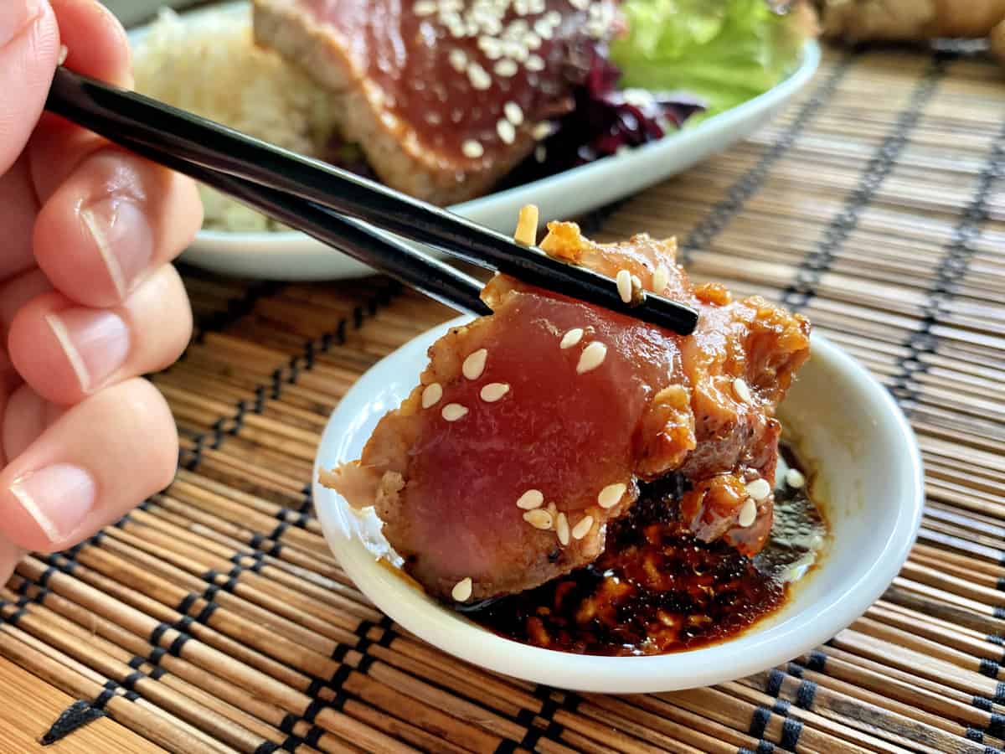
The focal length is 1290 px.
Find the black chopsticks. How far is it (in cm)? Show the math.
Pixel: (337, 203)
Opposite edges: (51, 92), (684, 333)
Apparent size = sqrt((684 - 51)**2 + (333 - 92)**2) = 677 px
Actual size ~ 10.1 cm
Distance = focal length * actual size / apparent size = 1290 * 10.1 / 677 = 19.2 cm
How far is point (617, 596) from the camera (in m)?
0.20
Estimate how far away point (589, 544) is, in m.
0.19
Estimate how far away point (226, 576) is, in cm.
22.3
